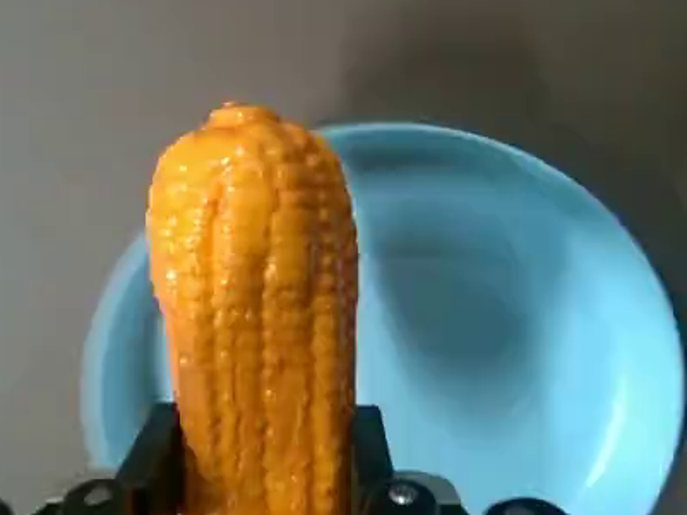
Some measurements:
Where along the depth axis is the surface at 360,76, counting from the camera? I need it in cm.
About 19.3 cm
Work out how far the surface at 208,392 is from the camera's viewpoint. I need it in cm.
About 12.9 cm
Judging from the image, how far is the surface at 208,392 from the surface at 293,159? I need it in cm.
About 4.8 cm
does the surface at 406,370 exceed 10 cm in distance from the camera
Yes
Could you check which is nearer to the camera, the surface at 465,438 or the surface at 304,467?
The surface at 304,467
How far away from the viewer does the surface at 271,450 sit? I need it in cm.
About 13.2 cm
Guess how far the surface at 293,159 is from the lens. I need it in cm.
About 12.8 cm
